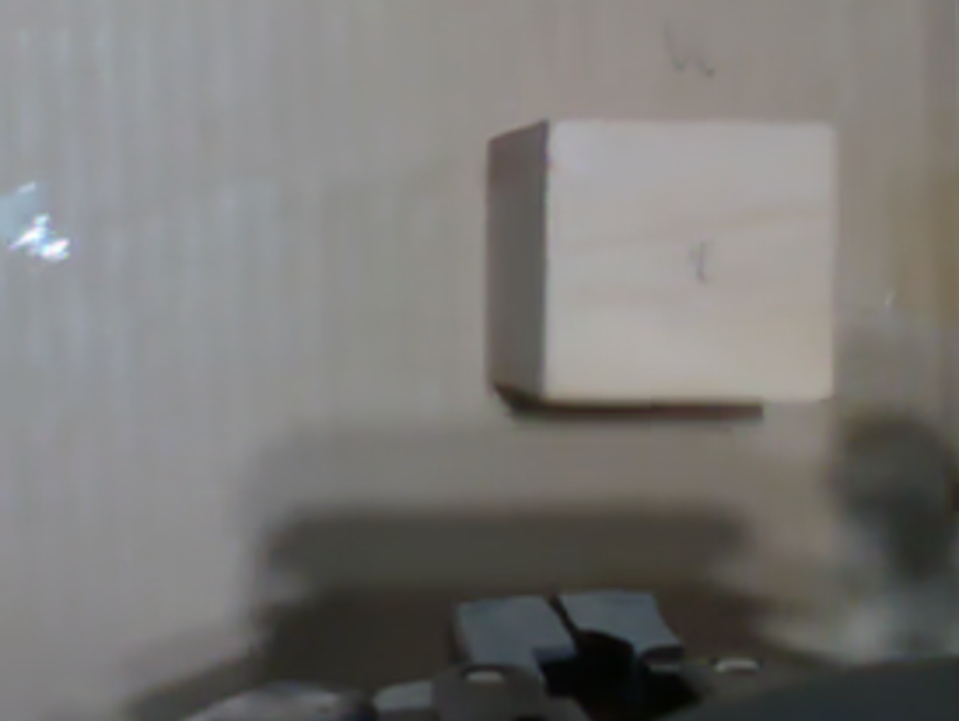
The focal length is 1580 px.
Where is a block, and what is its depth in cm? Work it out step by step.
Position in the image: (659, 218)
Endpoints: (661, 124), (661, 404)
Apparent size = 404 - 124 = 280 px
Real size ~ 4.8 cm
Distance from the camera = focal length * real size / apparent size = 1580 * 4.8 / 280 = 27.1 cm
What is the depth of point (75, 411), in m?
0.31
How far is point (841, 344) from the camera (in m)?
0.33
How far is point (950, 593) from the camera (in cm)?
32.7
